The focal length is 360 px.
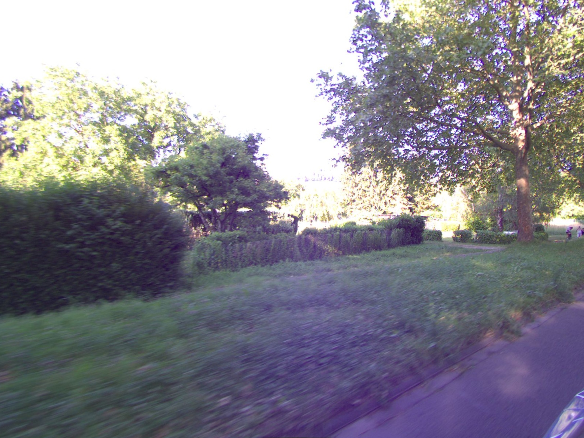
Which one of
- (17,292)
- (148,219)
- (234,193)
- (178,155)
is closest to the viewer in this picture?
(17,292)

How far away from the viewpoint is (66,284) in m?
8.47

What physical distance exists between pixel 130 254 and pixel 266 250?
8.05 meters

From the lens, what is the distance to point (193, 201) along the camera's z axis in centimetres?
2137

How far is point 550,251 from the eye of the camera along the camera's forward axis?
12.2 metres

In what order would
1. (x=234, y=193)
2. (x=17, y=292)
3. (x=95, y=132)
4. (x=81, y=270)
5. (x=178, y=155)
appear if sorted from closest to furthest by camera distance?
1. (x=17, y=292)
2. (x=81, y=270)
3. (x=234, y=193)
4. (x=178, y=155)
5. (x=95, y=132)

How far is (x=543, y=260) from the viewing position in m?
9.45

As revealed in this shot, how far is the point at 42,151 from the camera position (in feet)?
123

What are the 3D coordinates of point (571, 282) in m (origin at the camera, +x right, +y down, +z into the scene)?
(5.41, 1.18, 6.95)

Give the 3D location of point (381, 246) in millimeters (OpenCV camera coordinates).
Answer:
(6349, 1837, 25427)

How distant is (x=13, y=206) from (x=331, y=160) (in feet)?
46.1

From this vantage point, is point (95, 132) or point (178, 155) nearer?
point (178, 155)

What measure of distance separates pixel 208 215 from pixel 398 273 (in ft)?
61.8

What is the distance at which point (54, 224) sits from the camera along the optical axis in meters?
8.34

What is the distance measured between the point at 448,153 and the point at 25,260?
74.3 feet

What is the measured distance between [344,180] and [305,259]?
55.8 metres

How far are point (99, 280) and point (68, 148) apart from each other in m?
28.4

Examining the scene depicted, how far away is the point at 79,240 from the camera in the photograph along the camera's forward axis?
27.9ft

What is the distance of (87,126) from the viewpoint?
31.9 metres

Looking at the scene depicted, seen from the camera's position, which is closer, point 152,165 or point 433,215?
point 152,165

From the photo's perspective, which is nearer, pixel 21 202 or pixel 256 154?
pixel 21 202

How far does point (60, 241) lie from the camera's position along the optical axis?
8396 mm

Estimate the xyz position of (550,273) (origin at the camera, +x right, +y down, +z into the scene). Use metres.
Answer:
(5.59, 1.14, 7.76)
